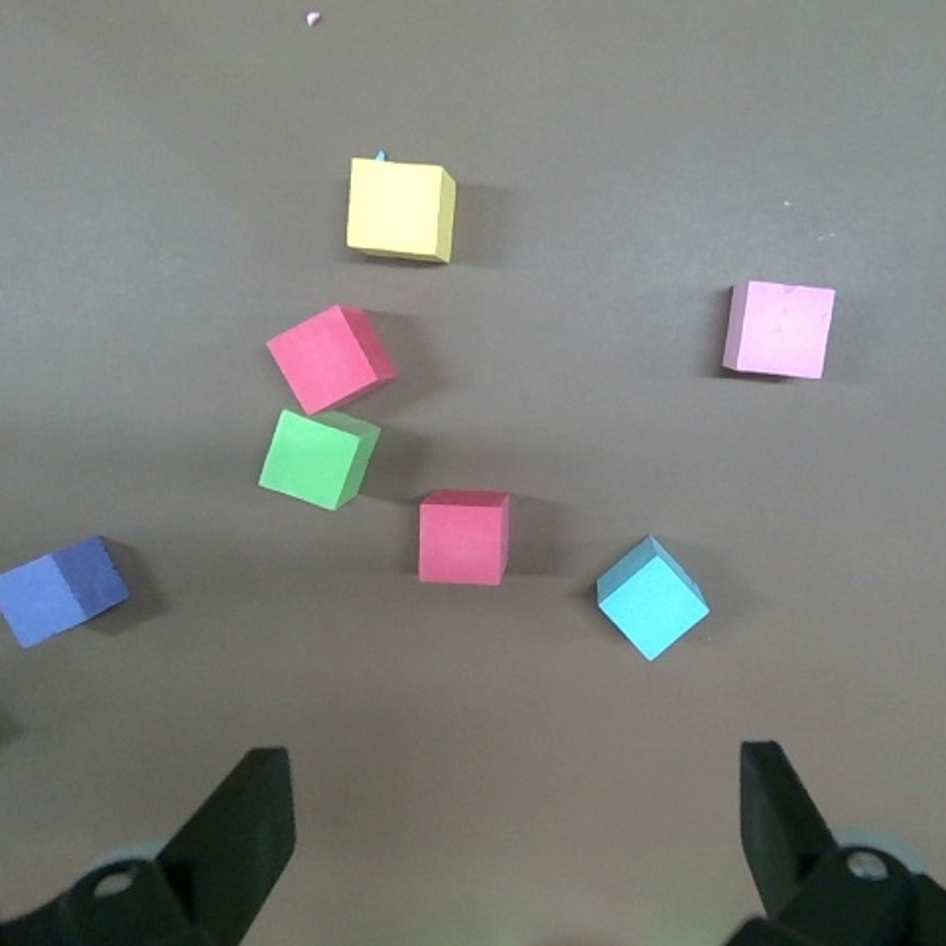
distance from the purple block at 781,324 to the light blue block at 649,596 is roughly 21.4 cm
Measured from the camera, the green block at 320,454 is 54.9 cm away.
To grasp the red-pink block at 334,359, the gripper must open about 7.3 cm.
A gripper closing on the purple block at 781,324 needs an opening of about 6.7 cm.
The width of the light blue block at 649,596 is 6.4 cm.
